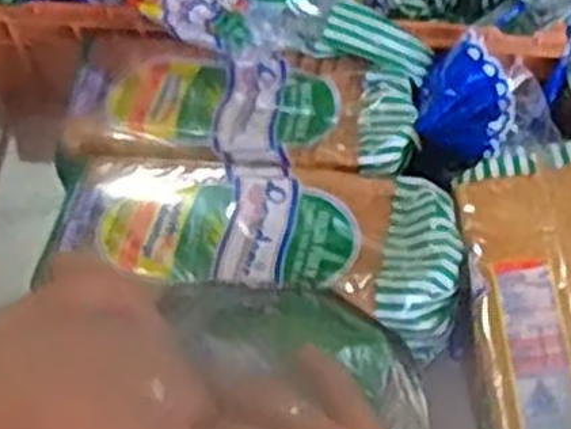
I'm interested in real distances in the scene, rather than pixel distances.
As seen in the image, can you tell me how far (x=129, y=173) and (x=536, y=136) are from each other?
29.3 cm

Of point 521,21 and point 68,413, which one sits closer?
point 68,413

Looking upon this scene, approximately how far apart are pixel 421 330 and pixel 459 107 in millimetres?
190

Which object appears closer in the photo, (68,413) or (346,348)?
(68,413)

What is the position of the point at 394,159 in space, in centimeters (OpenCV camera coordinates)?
(7.9, -4.0, 69.9)

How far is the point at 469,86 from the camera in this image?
71.3cm

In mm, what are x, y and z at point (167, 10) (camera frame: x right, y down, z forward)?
(-88, -155, 755)

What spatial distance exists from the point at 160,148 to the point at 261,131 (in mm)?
74

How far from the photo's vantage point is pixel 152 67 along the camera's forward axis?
2.588ft

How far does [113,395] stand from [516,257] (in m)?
0.399

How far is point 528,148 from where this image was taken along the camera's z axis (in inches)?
26.61

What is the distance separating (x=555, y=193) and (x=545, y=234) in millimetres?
35

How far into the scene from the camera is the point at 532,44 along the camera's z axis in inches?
28.72

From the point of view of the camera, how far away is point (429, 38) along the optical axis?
0.764 metres

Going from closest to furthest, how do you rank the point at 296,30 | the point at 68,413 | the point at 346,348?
the point at 68,413
the point at 346,348
the point at 296,30

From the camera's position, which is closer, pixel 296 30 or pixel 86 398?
pixel 86 398

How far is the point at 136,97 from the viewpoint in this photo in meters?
0.769

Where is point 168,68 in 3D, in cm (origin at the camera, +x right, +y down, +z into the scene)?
(-9.1, -11.5, 78.5)

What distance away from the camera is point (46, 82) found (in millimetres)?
927

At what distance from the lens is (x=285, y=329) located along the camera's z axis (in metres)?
0.427

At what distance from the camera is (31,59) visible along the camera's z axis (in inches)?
36.07

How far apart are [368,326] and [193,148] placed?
0.326 m

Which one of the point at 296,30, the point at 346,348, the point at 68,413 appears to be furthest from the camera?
the point at 296,30
